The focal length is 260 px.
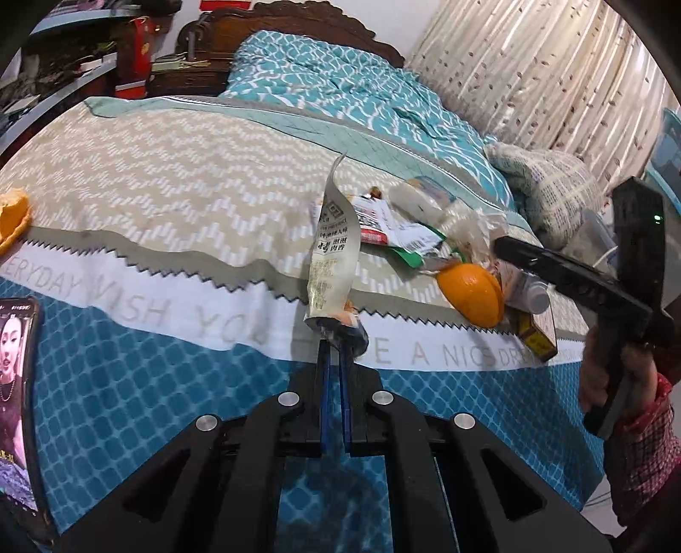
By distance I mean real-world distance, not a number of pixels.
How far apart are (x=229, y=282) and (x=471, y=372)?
0.195 meters

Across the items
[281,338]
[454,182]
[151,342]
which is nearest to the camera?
[151,342]

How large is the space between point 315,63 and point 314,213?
145.2 cm

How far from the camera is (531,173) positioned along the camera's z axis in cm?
59.8

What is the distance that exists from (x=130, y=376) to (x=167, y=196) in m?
0.159

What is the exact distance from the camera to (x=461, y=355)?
19.3cm

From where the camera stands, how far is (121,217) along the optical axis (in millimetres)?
151

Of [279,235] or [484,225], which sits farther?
[484,225]

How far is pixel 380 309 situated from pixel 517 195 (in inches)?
33.04

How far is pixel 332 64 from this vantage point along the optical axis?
4.097ft

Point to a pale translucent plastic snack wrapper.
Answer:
(332,259)

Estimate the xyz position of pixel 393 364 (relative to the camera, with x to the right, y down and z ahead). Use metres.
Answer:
(0.035, 0.058, 0.166)

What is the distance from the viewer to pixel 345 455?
116 mm

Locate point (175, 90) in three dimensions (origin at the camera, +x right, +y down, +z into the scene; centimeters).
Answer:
(-97.5, -113.8, 103.0)

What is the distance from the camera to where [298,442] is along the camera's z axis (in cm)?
6.2

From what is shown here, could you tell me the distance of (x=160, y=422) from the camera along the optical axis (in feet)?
0.296

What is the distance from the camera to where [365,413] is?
0.074m

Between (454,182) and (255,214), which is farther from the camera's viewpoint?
(454,182)
